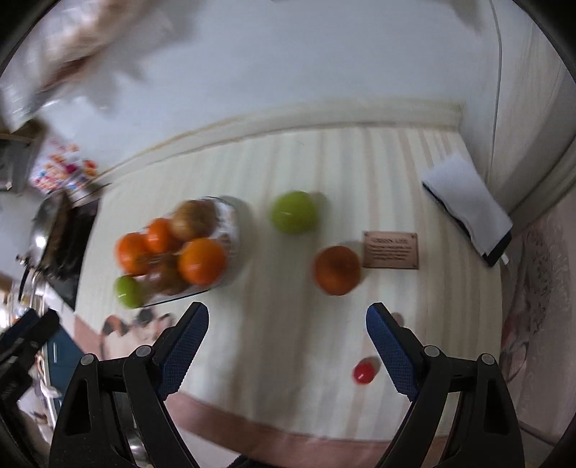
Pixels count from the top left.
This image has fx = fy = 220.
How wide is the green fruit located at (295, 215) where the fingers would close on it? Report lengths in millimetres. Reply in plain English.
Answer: For the green fruit located at (295, 215), the width is 58 millimetres.
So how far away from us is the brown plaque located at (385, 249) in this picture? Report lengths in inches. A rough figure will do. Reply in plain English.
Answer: The range from the camera to the brown plaque located at (385, 249) is 10 inches.
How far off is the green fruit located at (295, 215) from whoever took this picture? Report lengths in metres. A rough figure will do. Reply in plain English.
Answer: The depth of the green fruit located at (295, 215) is 0.27 metres.
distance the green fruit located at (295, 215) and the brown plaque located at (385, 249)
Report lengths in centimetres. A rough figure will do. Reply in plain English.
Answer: The distance separating the green fruit located at (295, 215) and the brown plaque located at (385, 249) is roughly 12 centimetres.
